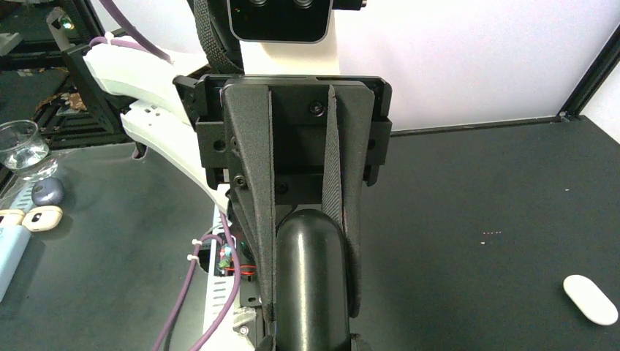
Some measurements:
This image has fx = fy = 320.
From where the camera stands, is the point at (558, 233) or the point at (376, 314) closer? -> The point at (376, 314)
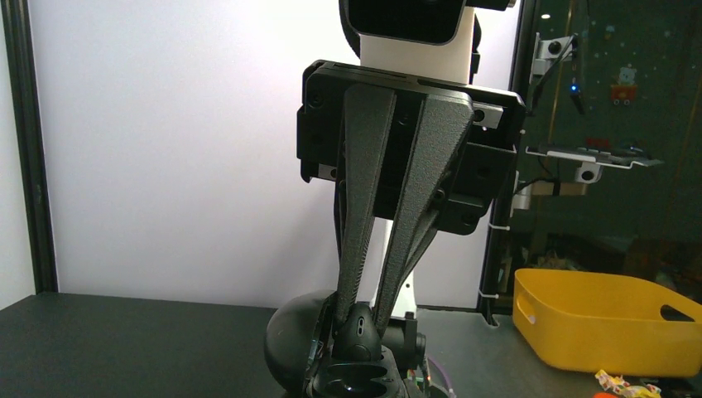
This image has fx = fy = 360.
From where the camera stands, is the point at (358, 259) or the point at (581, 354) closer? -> The point at (358, 259)
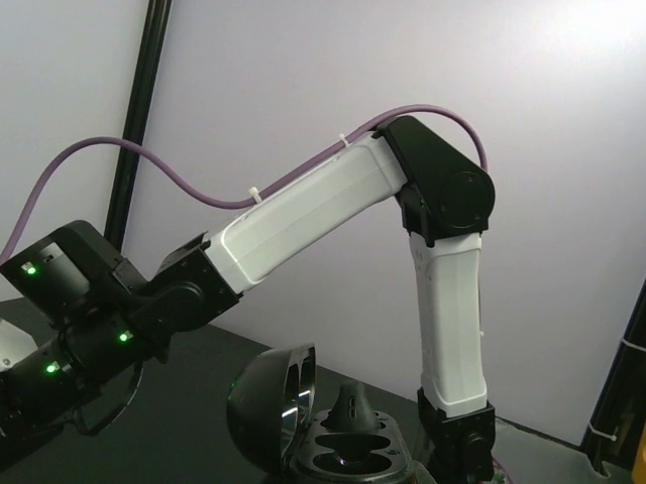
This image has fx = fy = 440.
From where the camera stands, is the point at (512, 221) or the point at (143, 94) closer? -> The point at (512, 221)
